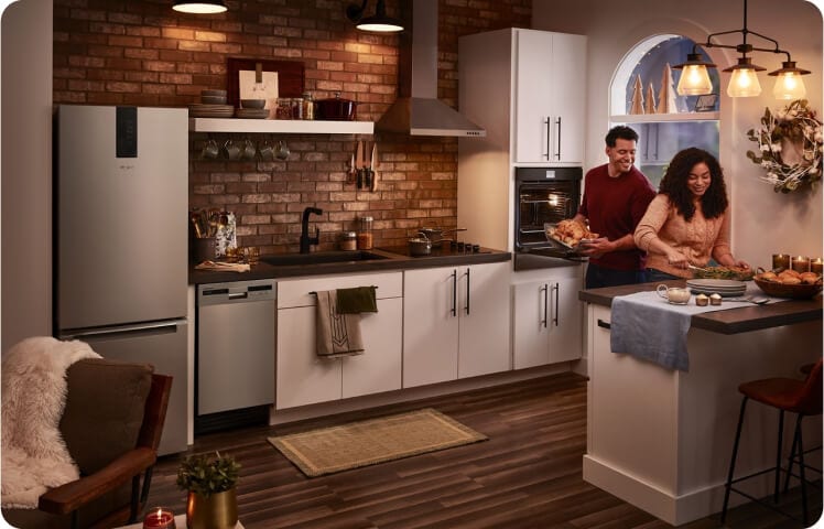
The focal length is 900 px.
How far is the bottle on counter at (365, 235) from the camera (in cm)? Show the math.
Edge pixels: (365, 216), (365, 250)
Real span ≈ 23.8 cm
Span in the image = 250 − 216 = 34 px
Distance = focal length × real span / span in the image = 900 × 23.8 / 34 = 630.0 cm
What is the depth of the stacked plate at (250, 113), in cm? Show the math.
Edge pixels: (235, 113), (269, 114)
Real span ≈ 20.7 cm
Span in the image = √((269 − 235)² + (114 − 113)²) = 34 px
Distance = focal length × real span / span in the image = 900 × 20.7 / 34 = 547.9 cm
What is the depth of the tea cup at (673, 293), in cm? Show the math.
Edge pixels: (656, 291), (691, 297)
Real span ≈ 16.7 cm
Span in the image = √((691 − 656)² + (297 − 291)²) = 36 px
Distance = focal length × real span / span in the image = 900 × 16.7 / 36 = 417.5 cm
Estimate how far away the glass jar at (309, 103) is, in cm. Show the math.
Edge pixels: (308, 91), (308, 120)
Real span ≈ 18.2 cm
Span in the image = 120 − 91 = 29 px
Distance = focal length × real span / span in the image = 900 × 18.2 / 29 = 564.8 cm
